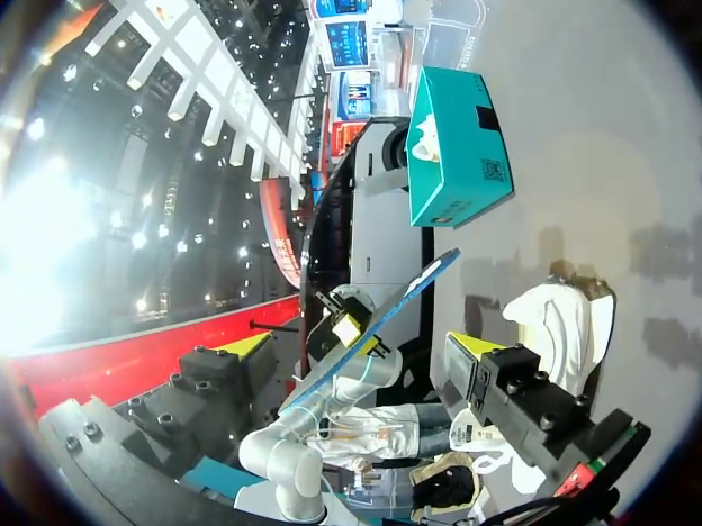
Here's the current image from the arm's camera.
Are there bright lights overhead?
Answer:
Yes, there are bright lights on the ceiling.
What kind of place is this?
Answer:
A large indoor exhibition hall
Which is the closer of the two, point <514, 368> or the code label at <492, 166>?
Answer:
Point <514, 368>
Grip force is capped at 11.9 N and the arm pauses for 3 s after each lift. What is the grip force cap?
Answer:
The grip force is capped at 11.9 N.
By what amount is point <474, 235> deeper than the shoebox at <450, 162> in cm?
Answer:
About 19.7cm
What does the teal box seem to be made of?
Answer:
Cardboard
